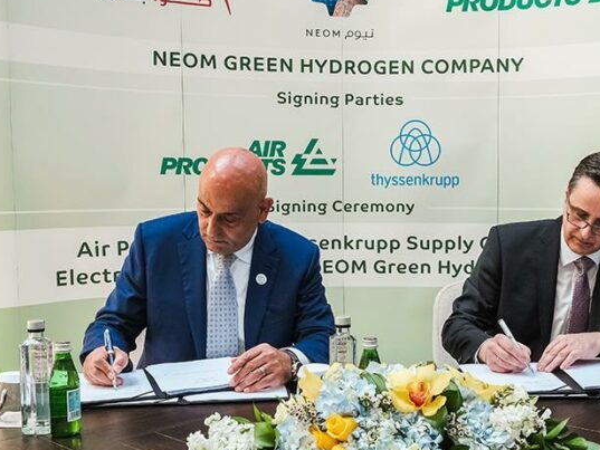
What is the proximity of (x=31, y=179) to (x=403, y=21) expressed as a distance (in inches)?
71.2

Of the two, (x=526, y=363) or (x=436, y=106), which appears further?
(x=436, y=106)

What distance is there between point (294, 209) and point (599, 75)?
1.53 meters

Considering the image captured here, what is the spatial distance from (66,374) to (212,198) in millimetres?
929

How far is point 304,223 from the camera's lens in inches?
139

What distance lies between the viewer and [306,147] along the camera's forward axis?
11.5ft

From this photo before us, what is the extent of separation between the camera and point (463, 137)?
3.48 meters

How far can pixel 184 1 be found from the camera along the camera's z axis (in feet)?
11.0

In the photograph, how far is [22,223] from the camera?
3.13 meters

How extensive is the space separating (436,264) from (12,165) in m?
1.94

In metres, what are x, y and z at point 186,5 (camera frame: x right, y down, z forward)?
(-0.51, -0.99, 3.36)

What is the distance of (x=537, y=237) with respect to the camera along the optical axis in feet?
9.17

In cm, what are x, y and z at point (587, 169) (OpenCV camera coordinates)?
(115, -22, 292)

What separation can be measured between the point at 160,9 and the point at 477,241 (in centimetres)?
181

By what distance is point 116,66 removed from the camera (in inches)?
129

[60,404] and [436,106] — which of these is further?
[436,106]

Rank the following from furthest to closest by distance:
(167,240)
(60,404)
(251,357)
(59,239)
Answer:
(59,239) > (167,240) > (251,357) > (60,404)

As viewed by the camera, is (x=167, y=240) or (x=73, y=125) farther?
(x=73, y=125)

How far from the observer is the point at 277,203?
351 centimetres

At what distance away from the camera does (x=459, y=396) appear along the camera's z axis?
131 centimetres

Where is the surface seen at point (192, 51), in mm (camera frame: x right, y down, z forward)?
(-484, -783, 3376)

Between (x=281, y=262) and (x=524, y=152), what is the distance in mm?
1447

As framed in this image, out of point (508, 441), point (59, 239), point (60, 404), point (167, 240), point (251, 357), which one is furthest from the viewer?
point (59, 239)
